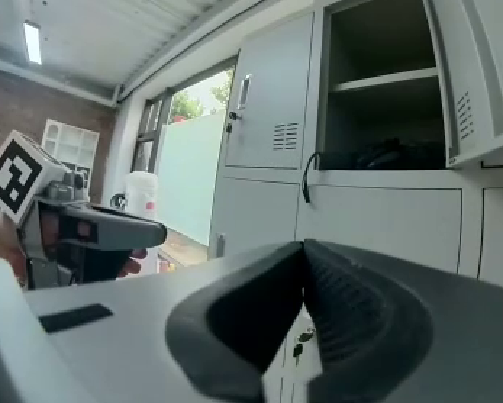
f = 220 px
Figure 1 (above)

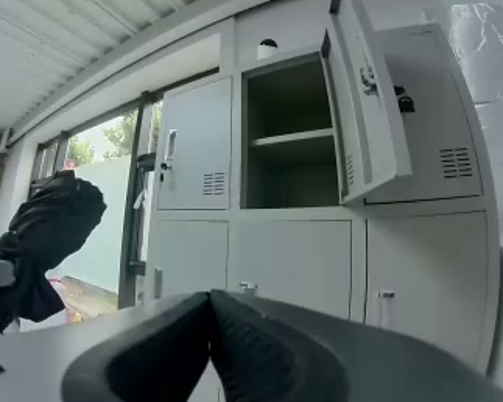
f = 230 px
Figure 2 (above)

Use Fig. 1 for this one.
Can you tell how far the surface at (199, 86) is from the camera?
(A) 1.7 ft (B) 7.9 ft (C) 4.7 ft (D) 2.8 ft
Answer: (B)
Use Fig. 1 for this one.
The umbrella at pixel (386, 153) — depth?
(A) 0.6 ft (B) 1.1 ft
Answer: (B)
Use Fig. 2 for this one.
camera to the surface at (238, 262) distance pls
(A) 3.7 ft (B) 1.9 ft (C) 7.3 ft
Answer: (B)
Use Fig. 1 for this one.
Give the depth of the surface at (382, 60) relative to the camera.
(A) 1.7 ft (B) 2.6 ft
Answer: (A)
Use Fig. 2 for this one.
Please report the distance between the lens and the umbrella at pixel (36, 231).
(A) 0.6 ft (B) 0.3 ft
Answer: (A)
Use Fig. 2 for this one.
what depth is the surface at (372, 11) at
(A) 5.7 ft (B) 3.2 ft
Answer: (B)
